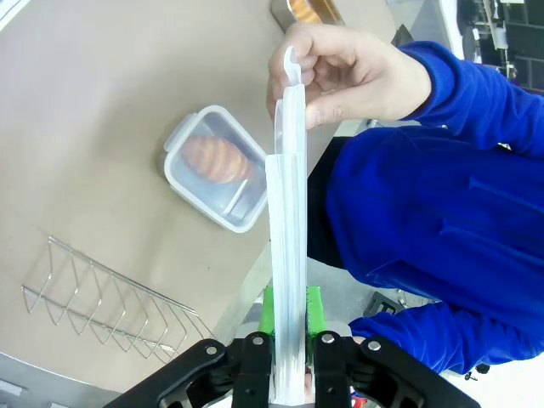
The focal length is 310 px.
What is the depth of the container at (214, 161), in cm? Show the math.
Actual span ≈ 13.7 cm
Edges: (193, 204), (248, 132)
Span in the image = √((248 − 193)² + (204 − 132)²) = 91 px
Distance from the camera = focal length × actual span ÷ span in the image = 310 × 13.7 ÷ 91 = 46.7 cm
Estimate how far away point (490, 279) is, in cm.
40.7
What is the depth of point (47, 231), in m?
0.338
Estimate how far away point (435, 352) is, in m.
0.407
